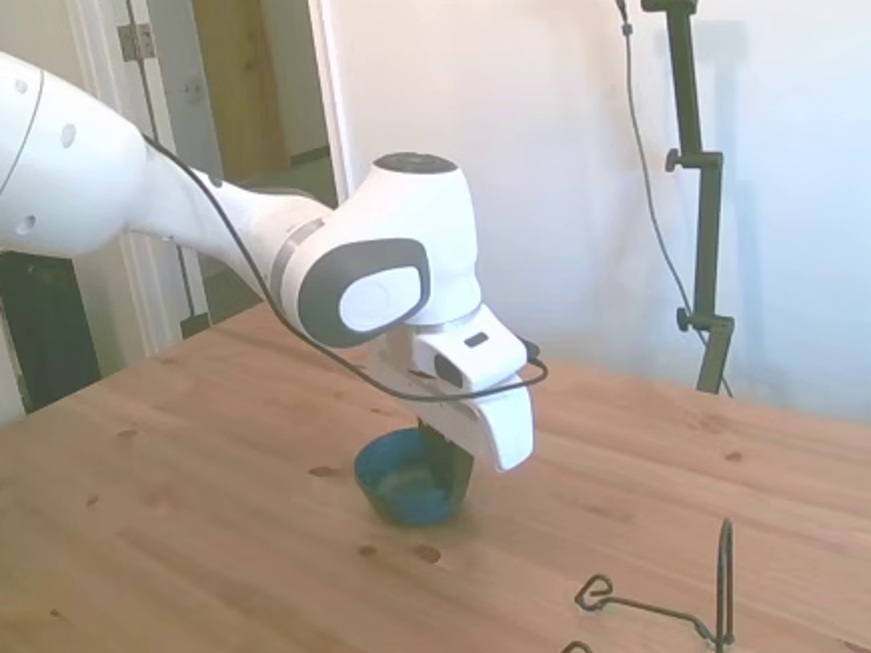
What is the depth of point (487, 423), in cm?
62.5
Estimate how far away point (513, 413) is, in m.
0.63
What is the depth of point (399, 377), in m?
0.74
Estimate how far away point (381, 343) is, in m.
0.75
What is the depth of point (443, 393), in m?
0.69
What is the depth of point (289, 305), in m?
0.59
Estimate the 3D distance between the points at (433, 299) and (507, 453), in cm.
13.7
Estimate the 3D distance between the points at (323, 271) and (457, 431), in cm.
21.3
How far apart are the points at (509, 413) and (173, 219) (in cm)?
30.7
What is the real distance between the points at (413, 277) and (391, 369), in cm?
18.3
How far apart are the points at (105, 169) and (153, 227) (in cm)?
14.5
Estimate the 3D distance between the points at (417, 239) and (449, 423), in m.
0.19
